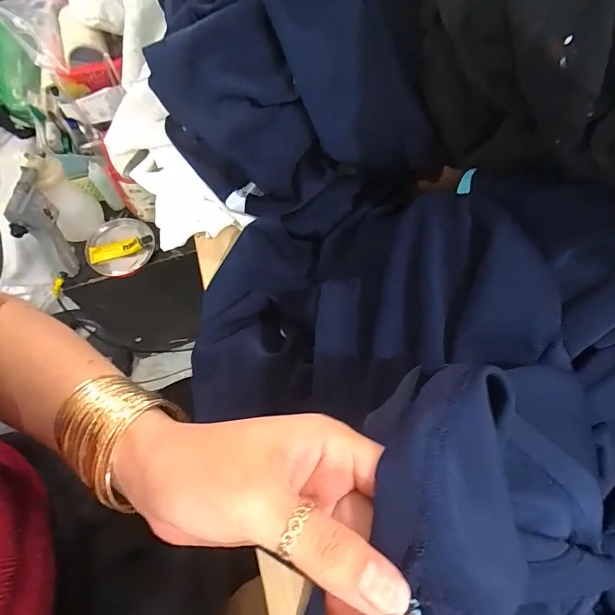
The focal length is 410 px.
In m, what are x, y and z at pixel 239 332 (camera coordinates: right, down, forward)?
(-0.067, 0.024, 0.407)

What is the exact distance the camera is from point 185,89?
0.403 metres

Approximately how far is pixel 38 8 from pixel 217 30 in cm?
97.9

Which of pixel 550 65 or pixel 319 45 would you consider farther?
pixel 319 45

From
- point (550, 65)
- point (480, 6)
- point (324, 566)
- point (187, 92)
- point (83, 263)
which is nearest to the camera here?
point (324, 566)

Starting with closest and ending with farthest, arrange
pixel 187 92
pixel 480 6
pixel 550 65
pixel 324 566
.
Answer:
pixel 324 566 → pixel 550 65 → pixel 480 6 → pixel 187 92

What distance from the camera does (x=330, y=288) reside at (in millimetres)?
323

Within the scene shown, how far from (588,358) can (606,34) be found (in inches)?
7.33

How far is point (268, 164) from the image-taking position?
0.426 m

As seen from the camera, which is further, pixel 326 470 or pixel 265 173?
pixel 265 173

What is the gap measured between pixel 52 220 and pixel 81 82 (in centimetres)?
41.8

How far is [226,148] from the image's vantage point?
1.343ft

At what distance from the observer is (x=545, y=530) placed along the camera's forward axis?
204mm

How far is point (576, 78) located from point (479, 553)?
244mm

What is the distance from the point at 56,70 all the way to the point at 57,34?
0.435ft

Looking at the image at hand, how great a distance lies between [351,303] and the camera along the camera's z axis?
1.012 feet

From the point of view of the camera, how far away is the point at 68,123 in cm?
88.7

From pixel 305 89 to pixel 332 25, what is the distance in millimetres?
60

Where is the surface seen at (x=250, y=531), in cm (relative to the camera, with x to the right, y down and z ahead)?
(-1.9, 7.6, 13.8)

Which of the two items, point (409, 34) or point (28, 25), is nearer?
point (409, 34)

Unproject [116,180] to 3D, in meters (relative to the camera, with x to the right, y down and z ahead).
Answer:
(-0.389, -0.258, 0.835)

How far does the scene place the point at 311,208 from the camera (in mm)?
427

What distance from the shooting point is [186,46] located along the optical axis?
38.0 centimetres
